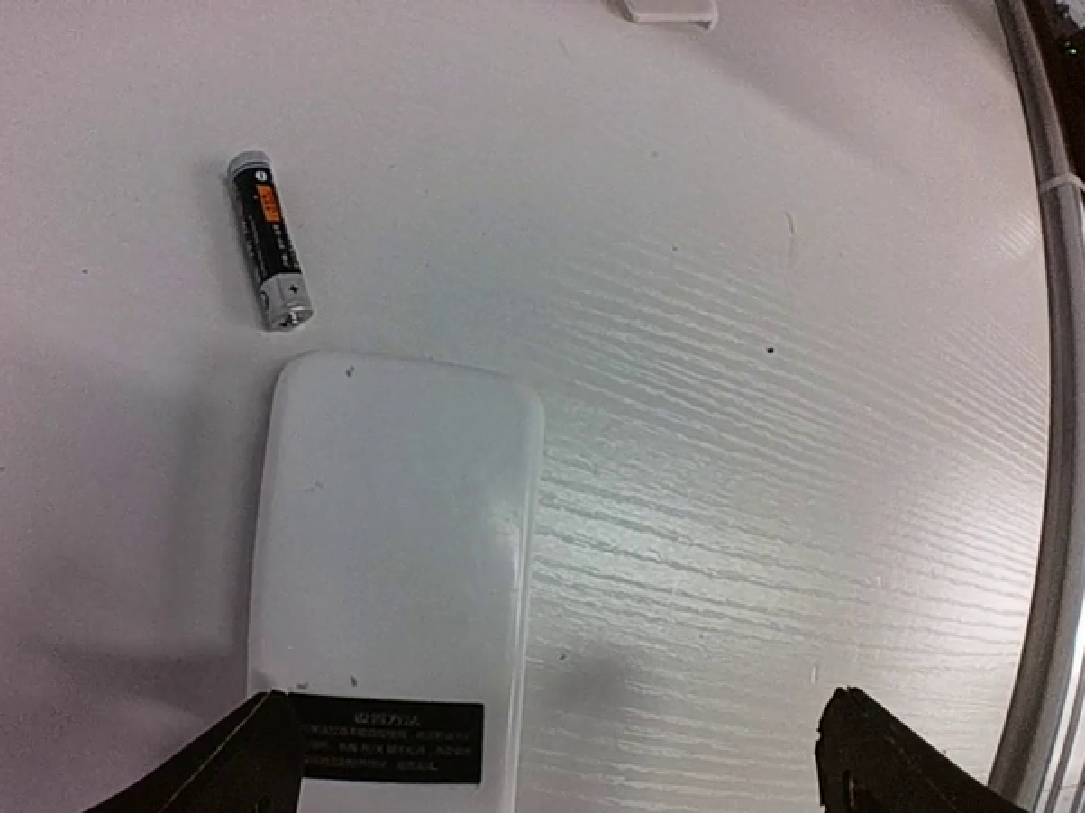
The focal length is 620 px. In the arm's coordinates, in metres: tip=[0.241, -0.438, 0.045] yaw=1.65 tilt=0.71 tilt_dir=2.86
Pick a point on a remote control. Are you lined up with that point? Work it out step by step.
Remote control: pixel (395, 577)
Spot straight below the gripper: (530, 714)
Error right in the picture: about -0.026 m
Error up in the picture: about 0.026 m
Picture right, in the arm's axes = (cos(yaw), sin(yaw)) = (cos(1.65), sin(1.65)) = (-0.079, 0.997)
Picture up, in the arm's axes = (-sin(yaw), cos(yaw)) = (-0.997, -0.079)
Move = error right * picture right + error up * picture up = -0.026 * (-0.079, 0.997) + 0.026 * (-0.997, -0.079) = (-0.024, -0.028) m
Goal = tip + move = (0.241, -0.438) + (-0.024, -0.028) = (0.217, -0.466) m
Distance to move = sqrt((-0.024)^2 + (-0.028)^2) = 0.037 m
Lined up (within 0.02 m)? 0.037 >= 0.02, so no
